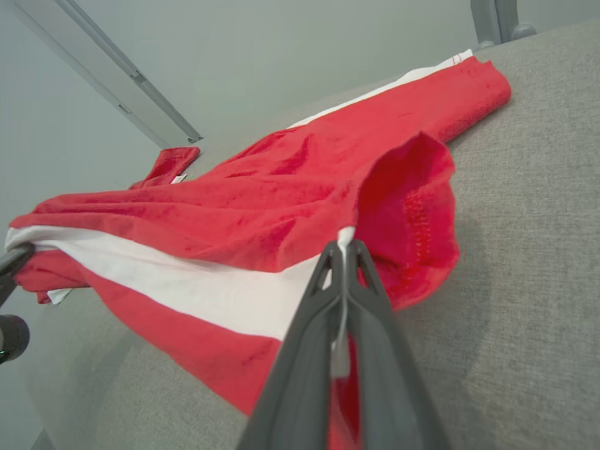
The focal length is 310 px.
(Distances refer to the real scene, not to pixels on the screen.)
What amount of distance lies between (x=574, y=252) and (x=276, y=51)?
0.741 metres

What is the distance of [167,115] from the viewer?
3.556ft

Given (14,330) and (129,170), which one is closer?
(14,330)

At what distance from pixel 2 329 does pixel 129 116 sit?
90.8 centimetres

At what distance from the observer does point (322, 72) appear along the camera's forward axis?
0.701 metres

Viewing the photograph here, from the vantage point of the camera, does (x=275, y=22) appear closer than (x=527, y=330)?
No

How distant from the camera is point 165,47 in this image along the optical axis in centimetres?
85.6

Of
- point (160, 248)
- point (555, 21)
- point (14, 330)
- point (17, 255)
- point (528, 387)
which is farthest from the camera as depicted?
point (555, 21)

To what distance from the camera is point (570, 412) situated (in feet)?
0.301

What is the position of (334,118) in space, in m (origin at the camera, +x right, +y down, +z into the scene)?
(0.034, -0.103, 0.295)

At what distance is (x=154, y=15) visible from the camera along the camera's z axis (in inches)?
30.98

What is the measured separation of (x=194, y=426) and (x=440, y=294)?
0.163 meters

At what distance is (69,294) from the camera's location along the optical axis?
472mm

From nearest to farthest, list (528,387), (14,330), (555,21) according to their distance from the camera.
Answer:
1. (528,387)
2. (14,330)
3. (555,21)

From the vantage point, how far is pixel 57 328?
0.431 m

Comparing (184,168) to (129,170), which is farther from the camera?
(129,170)

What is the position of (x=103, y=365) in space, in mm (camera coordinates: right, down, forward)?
(-181, 130, 300)

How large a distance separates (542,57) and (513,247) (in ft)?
0.571

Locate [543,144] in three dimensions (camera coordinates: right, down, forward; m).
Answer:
(0.137, -0.046, 0.157)

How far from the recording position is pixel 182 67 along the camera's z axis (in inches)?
34.98

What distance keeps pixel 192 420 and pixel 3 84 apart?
102.4cm

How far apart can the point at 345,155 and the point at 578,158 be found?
0.144 m

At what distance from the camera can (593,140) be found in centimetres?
14.1
